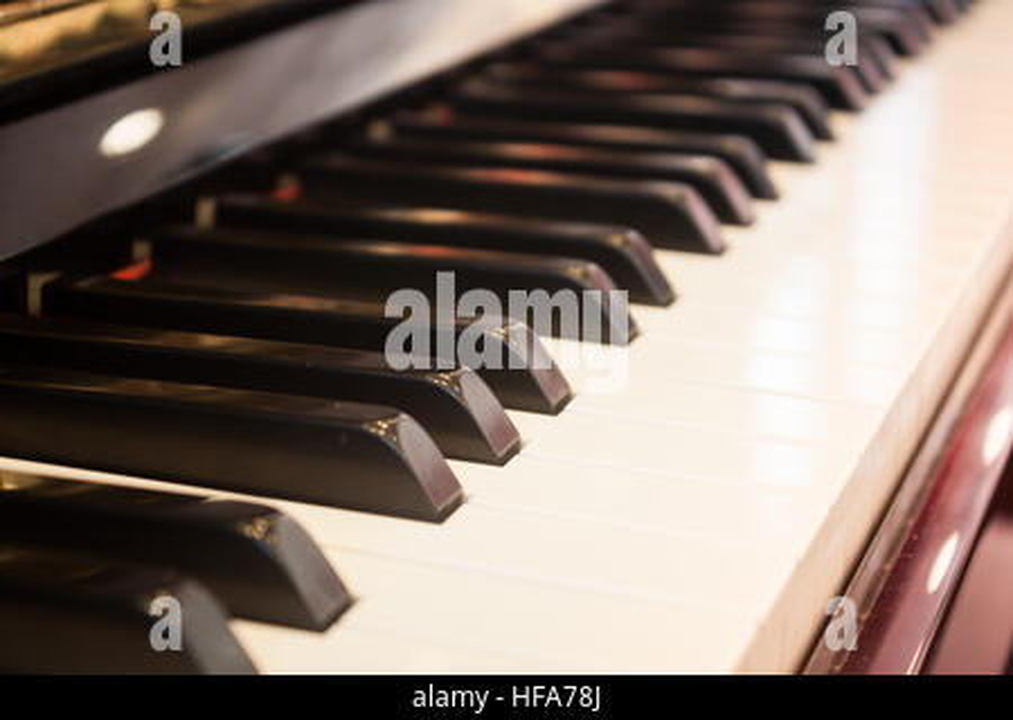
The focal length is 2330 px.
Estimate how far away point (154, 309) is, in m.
0.391
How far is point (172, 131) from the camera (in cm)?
42.8
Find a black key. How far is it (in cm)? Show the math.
Position in the image: (314, 327)
Opposite edges: (48, 286), (566, 381)
Size in the image = √((566 − 48)² + (381 − 286)²) = 527 px
Physical size ≈ 8.7 cm
Distance from the camera = focal length × physical size ÷ size in the image = 2330 × 8.7 ÷ 527 = 38.5 cm
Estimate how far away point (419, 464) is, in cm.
33.5
